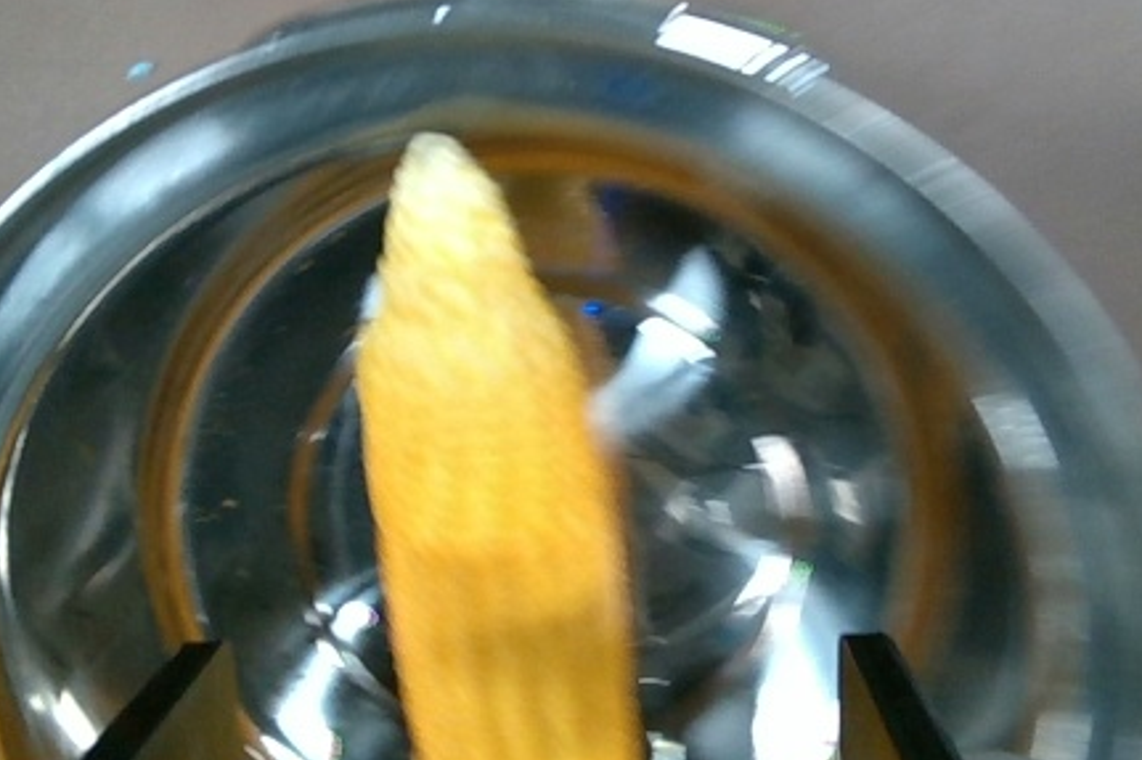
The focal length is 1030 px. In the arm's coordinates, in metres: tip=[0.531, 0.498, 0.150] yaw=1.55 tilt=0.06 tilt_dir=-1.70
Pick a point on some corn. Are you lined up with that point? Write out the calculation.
Corn: pixel (502, 533)
Spot straight below the gripper: (559, 586)
Offset right in the picture ≈ -0.010 m
Offset up in the picture ≈ 0.011 m
Picture right, in the arm's axes = (cos(yaw), sin(yaw)) = (cos(1.55), sin(1.55)) = (0.021, 1.000)
Picture up, in the arm's axes = (-sin(yaw), cos(yaw)) = (-1.000, 0.021)
Move = offset right * picture right + offset up * picture up = -0.010 * (0.021, 1.000) + 0.011 * (-1.000, 0.021) = (-0.011, -0.010) m
New position = tip + move = (0.531, 0.498) + (-0.011, -0.010) = (0.520, 0.488) m
Distance to move = sqrt((-0.011)^2 + (-0.010)^2) = 0.015 m
Lined up (within 0.02 m)? 0.015 < 0.02, so yes
